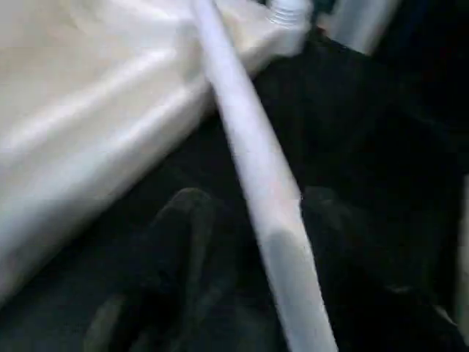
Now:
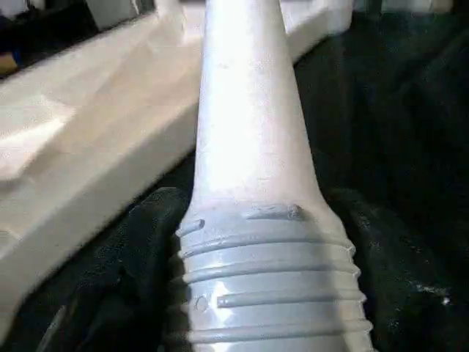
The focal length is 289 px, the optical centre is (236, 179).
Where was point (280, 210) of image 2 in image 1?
moved
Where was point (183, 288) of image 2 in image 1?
moved
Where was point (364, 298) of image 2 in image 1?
moved
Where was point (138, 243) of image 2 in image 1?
on the gripper
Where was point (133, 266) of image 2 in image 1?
on the gripper
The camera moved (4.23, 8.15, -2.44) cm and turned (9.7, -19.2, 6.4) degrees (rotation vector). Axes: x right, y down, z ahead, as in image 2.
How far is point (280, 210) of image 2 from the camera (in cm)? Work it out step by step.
In image 1: it moved, so can't triangulate
Depth ~ 6.6 cm
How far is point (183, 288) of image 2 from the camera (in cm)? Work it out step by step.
In image 1: it moved, so can't triangulate
Depth ~ 6.7 cm
